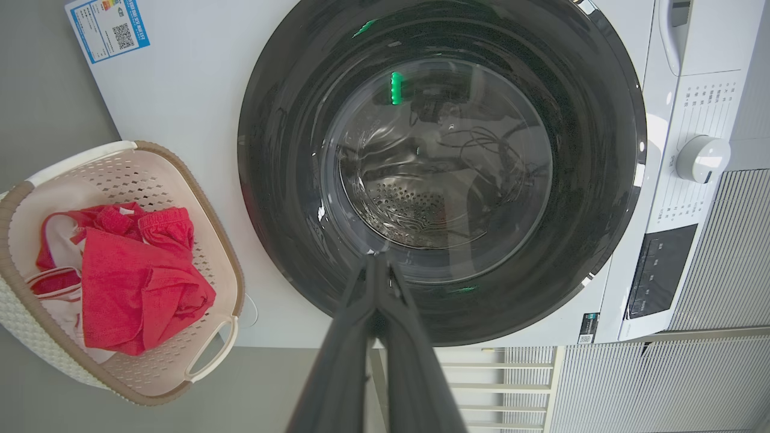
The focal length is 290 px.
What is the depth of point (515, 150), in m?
0.331
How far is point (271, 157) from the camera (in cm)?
33.2
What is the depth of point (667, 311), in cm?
41.6
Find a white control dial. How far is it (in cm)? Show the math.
Location: (702, 158)
Endpoints: (696, 182), (708, 136)
Size in the image = sqrt((708 - 696)^2 + (182 - 136)^2) = 48 px
True size: about 5.1 cm
Depth = focal length * true size / size in the image = 290 * 5.1 / 48 = 30.8 cm
